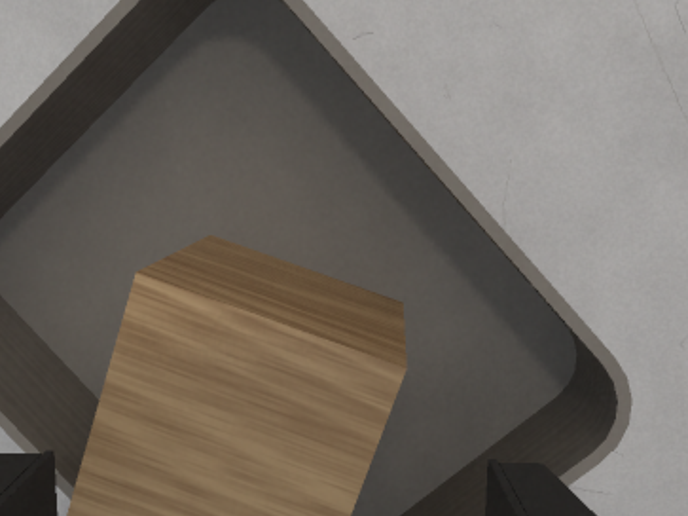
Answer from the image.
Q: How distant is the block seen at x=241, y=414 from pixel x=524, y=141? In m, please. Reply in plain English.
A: As the crow flies, pixel x=524, y=141 to the block seen at x=241, y=414 is 0.08 meters.
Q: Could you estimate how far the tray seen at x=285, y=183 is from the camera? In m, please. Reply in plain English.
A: By my estimate, the tray seen at x=285, y=183 is 0.15 meters from the camera.
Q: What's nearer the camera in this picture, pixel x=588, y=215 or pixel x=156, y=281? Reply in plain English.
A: Looking at pixel x=588, y=215 and pixel x=156, y=281, the camera sits closer to pixel x=156, y=281.
